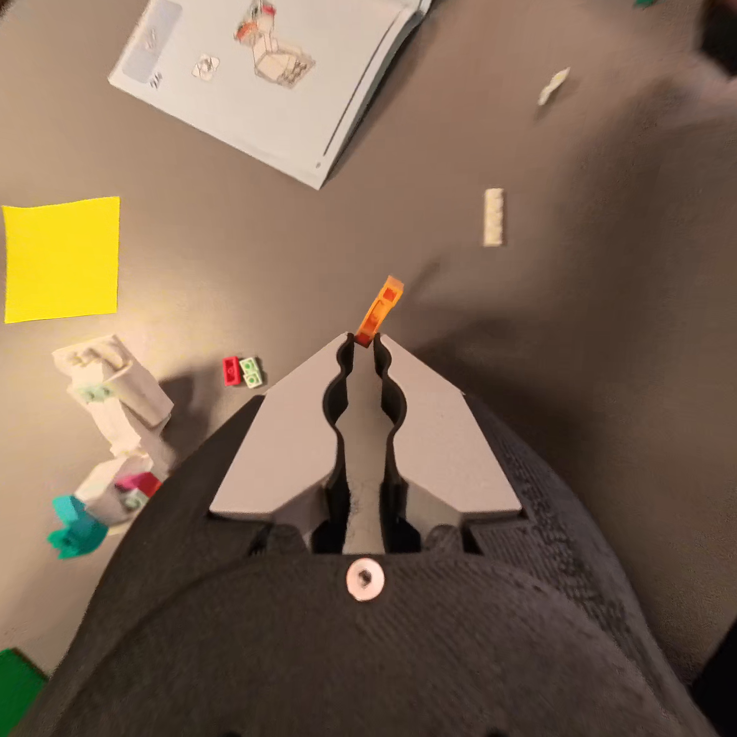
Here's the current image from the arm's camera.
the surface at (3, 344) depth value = 8 inches
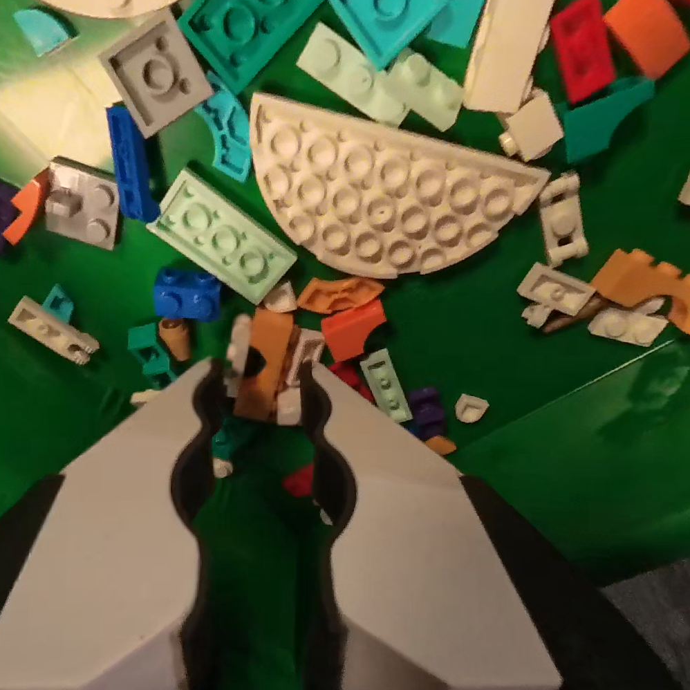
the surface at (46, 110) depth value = 5 inches
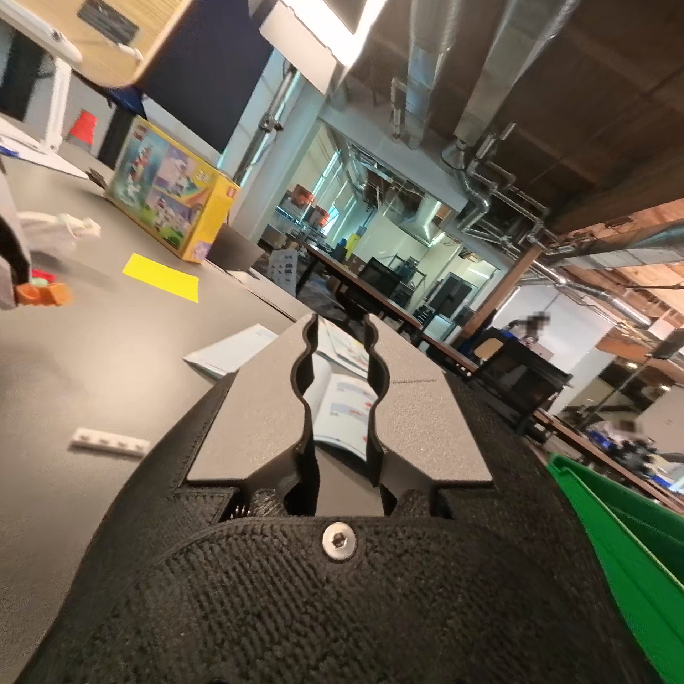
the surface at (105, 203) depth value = 18 inches
